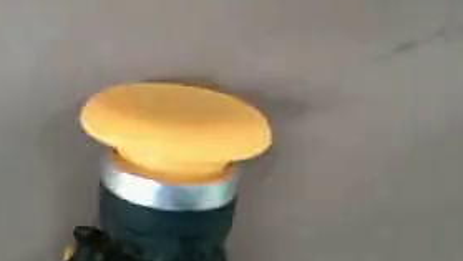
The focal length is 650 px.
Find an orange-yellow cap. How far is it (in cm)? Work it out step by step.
Location: (170, 132)
Edges: (88, 132), (271, 132)
Span in pixels = 271 - 88 = 183 px
True span ~ 3.5 cm
Depth = focal length * true span / span in pixels = 650 * 3.5 / 183 = 12.4 cm
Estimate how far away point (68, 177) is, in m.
0.155
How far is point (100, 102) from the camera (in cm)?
12.7
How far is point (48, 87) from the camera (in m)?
0.150
